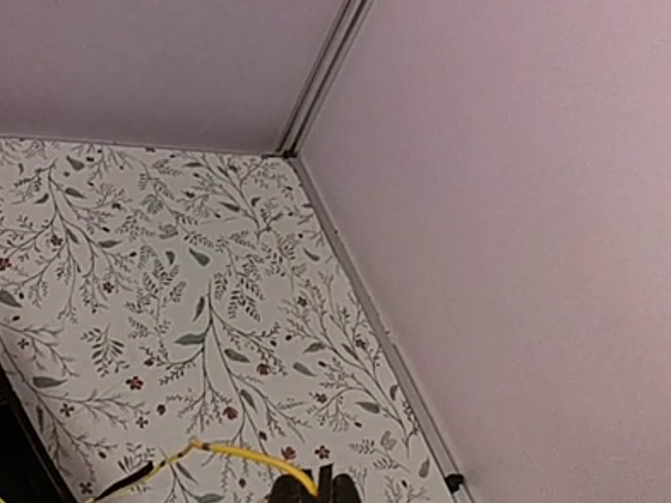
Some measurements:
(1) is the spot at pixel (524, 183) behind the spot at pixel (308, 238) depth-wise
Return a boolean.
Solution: false
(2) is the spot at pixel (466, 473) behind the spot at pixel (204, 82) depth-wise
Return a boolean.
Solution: false
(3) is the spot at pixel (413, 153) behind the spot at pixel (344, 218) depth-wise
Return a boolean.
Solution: false
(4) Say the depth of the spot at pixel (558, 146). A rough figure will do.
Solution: 562 mm
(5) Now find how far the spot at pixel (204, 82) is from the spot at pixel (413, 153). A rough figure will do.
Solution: 348 mm
